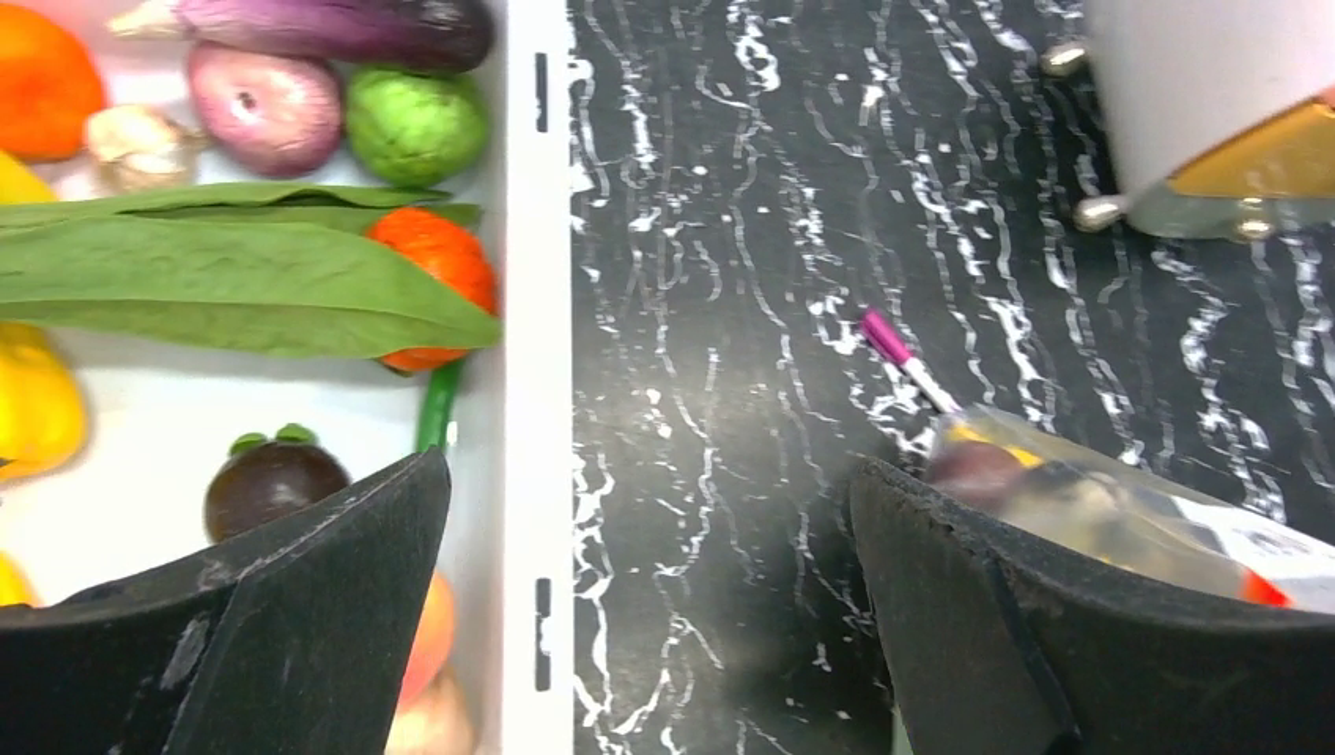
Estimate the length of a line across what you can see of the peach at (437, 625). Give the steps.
True span ≈ 5.2 cm
Edge pixels: (418, 695), (448, 586)
Span in the image = √((448 − 418)² + (695 − 586)²) = 113 px
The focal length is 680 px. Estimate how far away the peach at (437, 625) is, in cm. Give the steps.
Distance from the camera = focal length × true span / span in the image = 680 × 5.2 / 113 = 31.3 cm
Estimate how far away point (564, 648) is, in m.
0.233
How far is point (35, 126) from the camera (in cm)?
32.1
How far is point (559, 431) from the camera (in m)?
0.247
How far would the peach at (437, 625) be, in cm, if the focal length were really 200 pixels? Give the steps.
Distance from the camera = focal length × true span / span in the image = 200 × 5.2 / 113 = 9.2 cm
